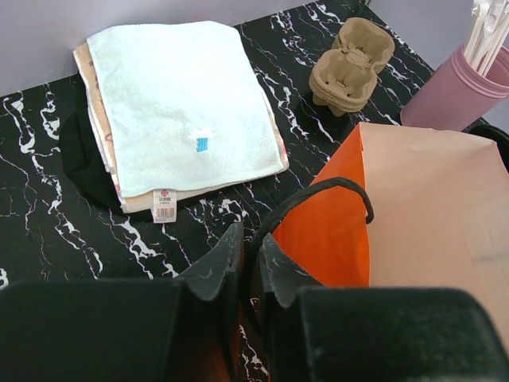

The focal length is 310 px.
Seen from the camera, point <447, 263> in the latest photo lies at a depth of 188 millimetres.
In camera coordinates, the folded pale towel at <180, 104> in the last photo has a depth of 453 millimetres.
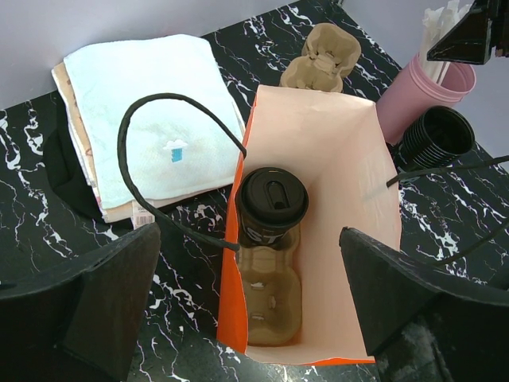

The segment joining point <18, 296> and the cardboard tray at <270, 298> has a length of 418 millimetres.
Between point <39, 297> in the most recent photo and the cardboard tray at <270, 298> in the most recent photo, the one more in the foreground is point <39, 297> in the most recent photo.
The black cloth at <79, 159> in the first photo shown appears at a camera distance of 410 millimetres.
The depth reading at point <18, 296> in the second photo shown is 60 millimetres.
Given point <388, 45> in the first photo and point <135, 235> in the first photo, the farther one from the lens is point <388, 45> in the first photo.
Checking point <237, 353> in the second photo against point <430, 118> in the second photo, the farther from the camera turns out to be point <430, 118> in the second photo.
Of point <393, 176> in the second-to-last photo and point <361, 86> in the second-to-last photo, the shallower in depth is point <393, 176> in the second-to-last photo.
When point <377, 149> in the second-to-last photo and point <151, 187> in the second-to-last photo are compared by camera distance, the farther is point <151, 187> in the second-to-last photo.
